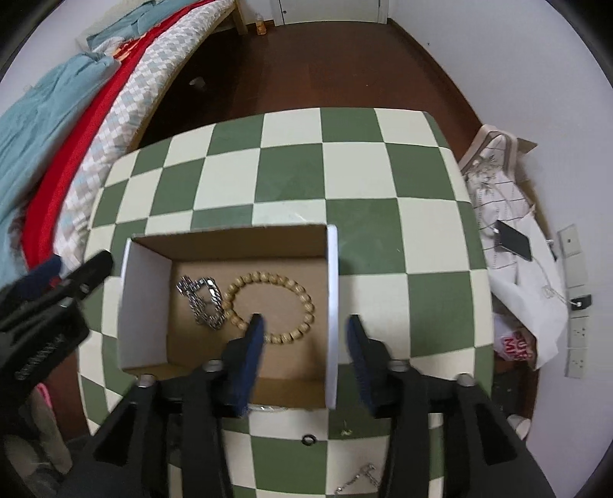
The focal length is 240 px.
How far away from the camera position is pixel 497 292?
0.419 meters

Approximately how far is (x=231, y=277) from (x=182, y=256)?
57mm

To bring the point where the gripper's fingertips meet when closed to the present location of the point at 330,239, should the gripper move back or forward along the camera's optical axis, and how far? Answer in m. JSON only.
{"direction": "forward", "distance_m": 0.023}

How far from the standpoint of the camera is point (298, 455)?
17.5 centimetres

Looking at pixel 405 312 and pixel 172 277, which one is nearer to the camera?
pixel 405 312

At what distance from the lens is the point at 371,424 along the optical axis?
178 millimetres

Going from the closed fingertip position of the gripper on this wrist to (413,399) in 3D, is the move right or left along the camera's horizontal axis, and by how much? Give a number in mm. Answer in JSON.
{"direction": "right", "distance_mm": 28}

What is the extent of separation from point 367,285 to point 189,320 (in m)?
0.182

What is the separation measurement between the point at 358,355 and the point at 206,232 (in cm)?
14.0

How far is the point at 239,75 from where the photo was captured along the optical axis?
100.5 centimetres

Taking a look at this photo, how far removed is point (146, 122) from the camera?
0.440 metres

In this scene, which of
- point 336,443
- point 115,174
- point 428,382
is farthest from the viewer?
point 115,174

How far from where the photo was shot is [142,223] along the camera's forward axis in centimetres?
25.9

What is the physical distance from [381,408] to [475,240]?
0.237m

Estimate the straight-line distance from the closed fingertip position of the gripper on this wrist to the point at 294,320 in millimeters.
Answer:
83

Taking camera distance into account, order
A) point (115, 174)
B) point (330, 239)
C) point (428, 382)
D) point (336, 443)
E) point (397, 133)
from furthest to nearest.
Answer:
point (115, 174)
point (397, 133)
point (336, 443)
point (330, 239)
point (428, 382)

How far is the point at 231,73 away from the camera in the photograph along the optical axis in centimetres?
102.3

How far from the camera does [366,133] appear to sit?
258 mm

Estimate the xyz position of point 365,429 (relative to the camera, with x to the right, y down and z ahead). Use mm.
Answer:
(57, 160, 177)

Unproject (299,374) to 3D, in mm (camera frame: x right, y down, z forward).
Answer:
(-5, 103, 197)

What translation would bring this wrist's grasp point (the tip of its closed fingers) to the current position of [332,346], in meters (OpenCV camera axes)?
(0.015, 0.015, 0.005)

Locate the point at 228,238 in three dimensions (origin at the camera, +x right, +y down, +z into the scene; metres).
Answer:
(-0.061, -0.017, 0.181)

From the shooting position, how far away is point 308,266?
22.1cm

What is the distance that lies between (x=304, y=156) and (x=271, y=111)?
829 mm

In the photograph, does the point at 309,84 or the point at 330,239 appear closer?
the point at 330,239

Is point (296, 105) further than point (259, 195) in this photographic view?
Yes

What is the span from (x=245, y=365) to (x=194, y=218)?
22.1 cm
